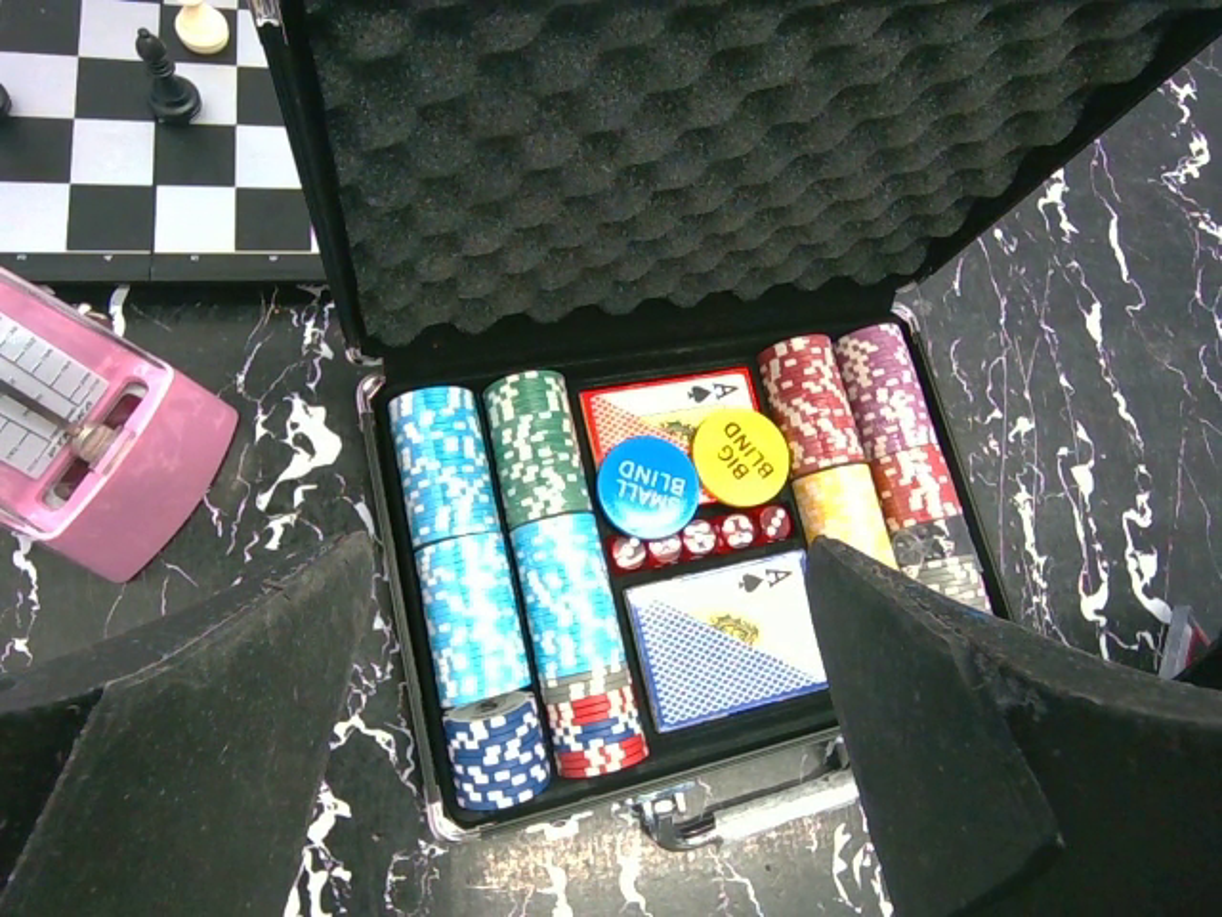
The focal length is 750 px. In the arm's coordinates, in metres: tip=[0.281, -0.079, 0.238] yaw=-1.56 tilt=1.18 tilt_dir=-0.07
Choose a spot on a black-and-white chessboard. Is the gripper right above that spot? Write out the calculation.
Black-and-white chessboard: pixel (111, 195)
Spot straight below the gripper: (501, 628)
Gap right in the picture ≈ -0.193 m
Gap up in the picture ≈ 0.197 m
Picture right, in the arm's axes = (cos(yaw), sin(yaw)) = (cos(-1.56), sin(-1.56)) = (0.011, -1.000)
Picture up, in the arm's axes = (-sin(yaw), cos(yaw)) = (1.000, 0.011)
Move = gap right × picture right + gap up × picture up = -0.193 × (0.011, -1.000) + 0.197 × (1.000, 0.011) = (0.195, 0.195) m
Target = tip + move = (0.281, -0.079) + (0.195, 0.195) = (0.476, 0.116) m
Distance to move = √(0.195² + 0.195²) = 0.276 m
Lined up (within 0.02 m)? 0.276 ≥ 0.02, so no
